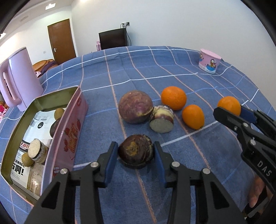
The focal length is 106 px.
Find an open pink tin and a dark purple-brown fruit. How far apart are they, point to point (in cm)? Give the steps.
Open pink tin: at (67, 136), depth ≈ 11.5 cm
Dark purple-brown fruit: at (135, 150), depth ≈ 10.4 cm
Offset in the image plane ≈ 8.9 cm
Depth offset = 11.5 - 10.4 = 1.1 cm
Straight-line distance = sqrt(offset in the image plane^2 + depth offset^2) = sqrt(8.9^2 + 1.1^2) = 9.0 cm
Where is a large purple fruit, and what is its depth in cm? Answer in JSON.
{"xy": [135, 107], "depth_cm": 13.3}
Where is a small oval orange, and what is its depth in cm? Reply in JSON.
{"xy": [193, 116], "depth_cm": 13.5}
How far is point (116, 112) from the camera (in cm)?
17.9
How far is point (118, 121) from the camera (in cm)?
16.5
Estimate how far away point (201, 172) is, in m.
0.06
